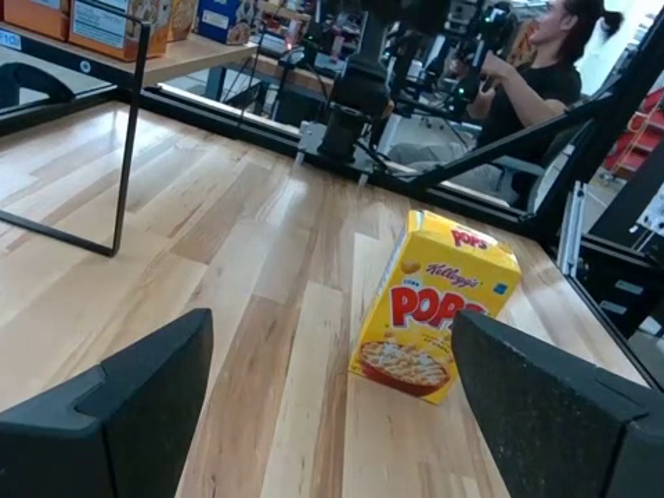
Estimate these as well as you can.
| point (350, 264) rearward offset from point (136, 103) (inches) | 7 |
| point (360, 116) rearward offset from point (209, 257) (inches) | 12 |
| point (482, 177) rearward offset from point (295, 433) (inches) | 22 |
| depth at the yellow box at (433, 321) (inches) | 12 |
